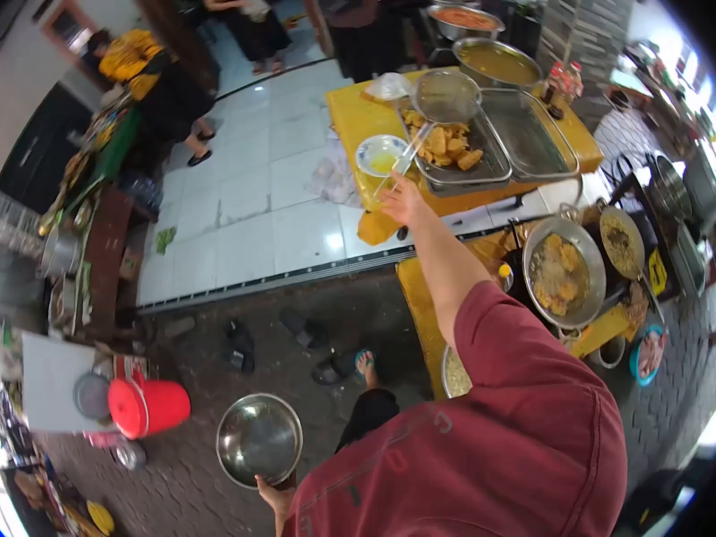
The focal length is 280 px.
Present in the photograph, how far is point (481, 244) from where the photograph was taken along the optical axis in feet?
3.444

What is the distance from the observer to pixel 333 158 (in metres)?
1.544

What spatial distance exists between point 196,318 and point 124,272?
0.718 metres

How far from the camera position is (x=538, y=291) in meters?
0.759

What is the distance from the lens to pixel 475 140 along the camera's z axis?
72.3 cm

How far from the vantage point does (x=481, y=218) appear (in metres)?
1.327

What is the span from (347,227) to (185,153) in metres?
1.498

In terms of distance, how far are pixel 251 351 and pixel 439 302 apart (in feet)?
4.097

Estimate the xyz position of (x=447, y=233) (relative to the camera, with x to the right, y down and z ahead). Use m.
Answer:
(0.146, -0.057, 0.431)

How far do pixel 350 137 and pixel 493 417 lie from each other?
2.725 feet

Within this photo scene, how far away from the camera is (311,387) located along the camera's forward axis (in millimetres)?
1261

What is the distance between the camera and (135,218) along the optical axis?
1442 millimetres

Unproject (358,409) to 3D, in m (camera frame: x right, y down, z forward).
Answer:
(0.008, 0.416, 0.738)

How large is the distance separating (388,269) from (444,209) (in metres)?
0.647

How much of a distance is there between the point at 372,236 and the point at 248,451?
70.3 centimetres

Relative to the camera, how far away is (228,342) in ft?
4.438

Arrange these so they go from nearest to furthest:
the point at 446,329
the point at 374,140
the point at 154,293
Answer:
the point at 446,329, the point at 374,140, the point at 154,293

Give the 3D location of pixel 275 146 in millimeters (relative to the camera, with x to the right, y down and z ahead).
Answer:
(-527, -804, 1622)

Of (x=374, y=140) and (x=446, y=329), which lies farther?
(x=374, y=140)

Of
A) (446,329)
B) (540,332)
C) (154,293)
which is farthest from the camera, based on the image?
(154,293)

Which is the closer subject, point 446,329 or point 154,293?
point 446,329

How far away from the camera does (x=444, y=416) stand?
0.903ft
